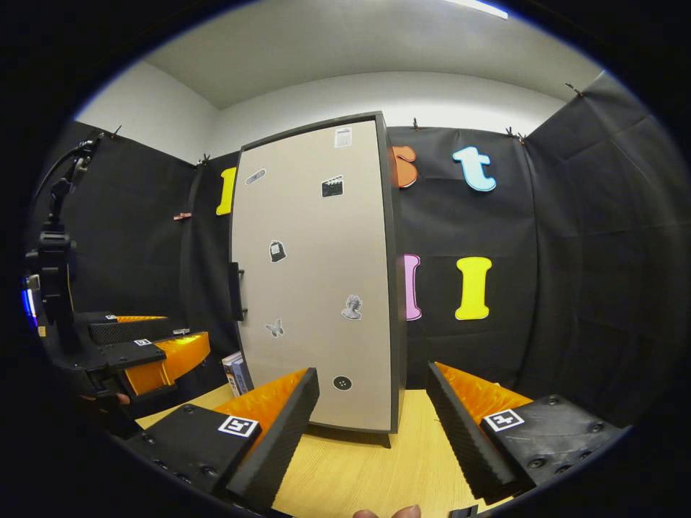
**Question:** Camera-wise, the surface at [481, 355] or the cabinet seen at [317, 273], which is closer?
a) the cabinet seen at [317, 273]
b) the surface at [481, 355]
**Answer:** a) the cabinet seen at [317, 273]

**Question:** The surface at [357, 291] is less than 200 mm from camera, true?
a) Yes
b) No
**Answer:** b) No

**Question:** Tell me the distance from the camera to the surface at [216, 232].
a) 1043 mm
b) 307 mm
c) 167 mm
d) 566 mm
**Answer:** a) 1043 mm

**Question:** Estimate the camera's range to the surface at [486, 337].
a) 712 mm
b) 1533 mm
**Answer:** a) 712 mm

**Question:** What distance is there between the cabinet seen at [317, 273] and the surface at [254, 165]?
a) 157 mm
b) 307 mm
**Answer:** b) 307 mm

